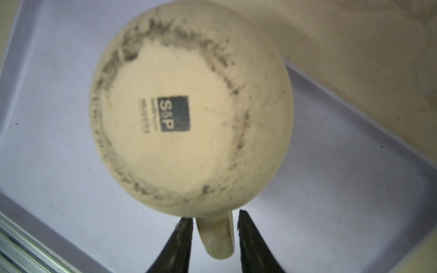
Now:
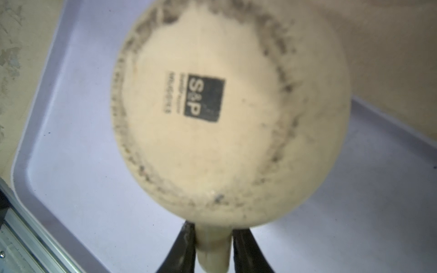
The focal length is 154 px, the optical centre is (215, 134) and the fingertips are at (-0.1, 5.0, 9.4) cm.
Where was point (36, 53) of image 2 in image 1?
out of view
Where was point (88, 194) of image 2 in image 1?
[69, 187]
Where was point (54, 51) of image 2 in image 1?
[18, 31]
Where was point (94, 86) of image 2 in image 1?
[70, 73]
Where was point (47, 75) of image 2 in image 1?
[11, 58]
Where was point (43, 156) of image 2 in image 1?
[10, 151]
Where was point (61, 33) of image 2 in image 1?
[26, 12]
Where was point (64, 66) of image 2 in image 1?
[31, 48]
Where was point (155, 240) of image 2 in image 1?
[146, 227]
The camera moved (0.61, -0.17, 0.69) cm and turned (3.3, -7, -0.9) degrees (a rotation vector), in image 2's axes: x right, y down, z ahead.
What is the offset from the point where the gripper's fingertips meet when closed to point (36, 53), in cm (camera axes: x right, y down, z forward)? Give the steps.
Match in image 1: out of view, so can't triangulate
Estimated depth ≈ 17.9 cm
Right of the camera ≈ -21.0 cm
Down from the camera ≈ -8.9 cm
Offset = (right, down, depth) - fingertips = (-21.0, -8.9, 17.9) - (-0.1, 5.0, 9.4) = (-20.9, -13.9, 8.5) cm
Would the fingertips close on that exact spot? no
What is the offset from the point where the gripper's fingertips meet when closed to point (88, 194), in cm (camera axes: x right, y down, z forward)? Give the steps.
Match in image 1: (69, 187)
Lens distortion: small
Without the rotation = (69, 187) rotated by (-3.3, 7, 0.9) degrees = (98, 189)
Parallax in x = 98 - 88 = 10 px
Pixels from centre = 98 - 215 = -117 px
Depth = (focal length · move right - pixels from centre · move ahead) / parallax = (154 · 0.61 - (-117) · 0.69) / 10 = (93.94 - (-80.73)) / 10 = 174.67 / 10 = 17.5 cm
Right of the camera ≈ -14.6 cm
Down from the camera ≈ 6.4 cm
Offset = (right, down, depth) - fingertips = (-14.6, 6.4, 17.5) - (-0.1, 5.0, 9.4) = (-14.5, 1.4, 8.1) cm
Would the fingertips close on that exact spot? no
